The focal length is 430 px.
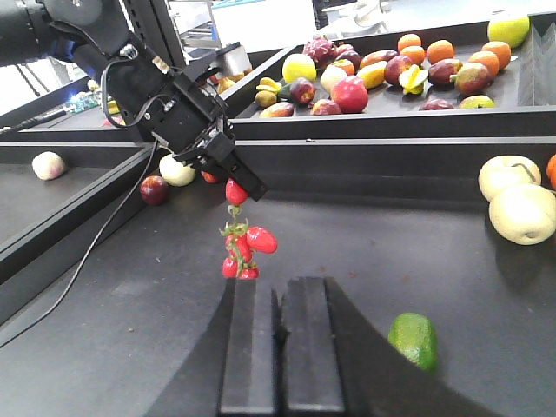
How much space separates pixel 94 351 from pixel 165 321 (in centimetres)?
10.2

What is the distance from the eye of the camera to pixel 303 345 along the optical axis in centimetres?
8.7

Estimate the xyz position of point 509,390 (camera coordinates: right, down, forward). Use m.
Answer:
(0.230, 0.194, 0.425)

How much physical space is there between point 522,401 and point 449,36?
1234 millimetres

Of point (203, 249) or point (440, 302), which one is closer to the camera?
point (440, 302)

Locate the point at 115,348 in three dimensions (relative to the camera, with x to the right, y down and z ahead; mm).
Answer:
(-222, 215, 598)

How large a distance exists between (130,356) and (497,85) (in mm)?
1015

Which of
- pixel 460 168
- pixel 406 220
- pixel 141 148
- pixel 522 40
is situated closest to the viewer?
pixel 406 220

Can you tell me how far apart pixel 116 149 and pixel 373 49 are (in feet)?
3.037

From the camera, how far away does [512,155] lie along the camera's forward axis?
0.702 meters

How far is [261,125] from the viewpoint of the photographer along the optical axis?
3.397 ft

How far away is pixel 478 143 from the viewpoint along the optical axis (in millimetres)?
722

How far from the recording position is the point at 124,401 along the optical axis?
0.520 m

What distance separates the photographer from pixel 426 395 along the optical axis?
0.231 feet

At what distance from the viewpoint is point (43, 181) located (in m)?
1.237

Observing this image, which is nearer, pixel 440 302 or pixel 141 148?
pixel 440 302

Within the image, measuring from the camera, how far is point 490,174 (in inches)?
25.65

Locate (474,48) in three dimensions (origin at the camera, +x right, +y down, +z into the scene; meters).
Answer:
(0.610, -0.448, 1.326)

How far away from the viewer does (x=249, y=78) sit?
1.385 m

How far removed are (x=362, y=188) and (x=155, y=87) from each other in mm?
454

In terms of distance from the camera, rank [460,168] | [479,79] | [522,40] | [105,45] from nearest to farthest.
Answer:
[105,45]
[460,168]
[479,79]
[522,40]

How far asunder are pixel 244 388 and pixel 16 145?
154.1 cm

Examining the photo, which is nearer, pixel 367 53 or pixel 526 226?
pixel 526 226
